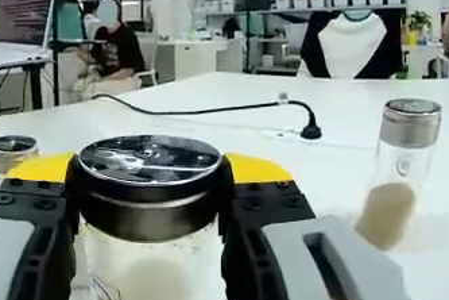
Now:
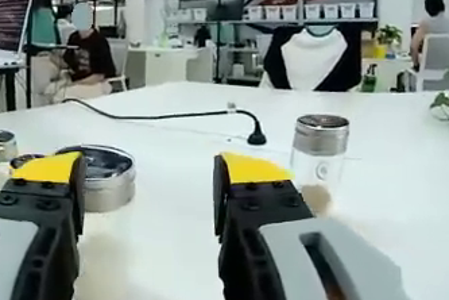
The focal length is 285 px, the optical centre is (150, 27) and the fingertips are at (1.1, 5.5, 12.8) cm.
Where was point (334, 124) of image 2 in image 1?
[426, 109]
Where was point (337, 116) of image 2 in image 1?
[426, 100]
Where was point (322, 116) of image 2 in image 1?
[412, 101]
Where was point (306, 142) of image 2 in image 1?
[395, 131]
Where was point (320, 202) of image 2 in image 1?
[403, 200]
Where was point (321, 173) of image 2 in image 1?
[402, 169]
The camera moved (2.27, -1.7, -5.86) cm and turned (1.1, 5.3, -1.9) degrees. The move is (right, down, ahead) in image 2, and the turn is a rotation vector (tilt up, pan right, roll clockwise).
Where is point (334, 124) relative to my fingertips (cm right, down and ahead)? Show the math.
In image 1: (426, 109)
Lens distortion: too large to triangulate
Depth ≈ 20.2 cm
Right of the camera ≈ 16.2 cm
Down from the camera ≈ 8.5 cm
Offset = (right, down, depth) - fingertips = (16.2, 8.5, 20.2) - (1.1, 5.5, 12.8) = (15.1, 3.0, 7.4) cm
If I closed now, would that point be between the fingertips? no
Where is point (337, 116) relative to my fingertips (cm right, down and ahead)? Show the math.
In image 1: (426, 100)
Lens distortion: too large to triangulate
Depth ≈ 22.1 cm
Right of the camera ≈ 18.1 cm
Down from the camera ≈ 8.6 cm
Offset = (right, down, depth) - fingertips = (18.1, 8.6, 22.1) - (1.1, 5.5, 12.8) = (17.0, 3.1, 9.3) cm
If I closed now, would that point be between the fingertips? no
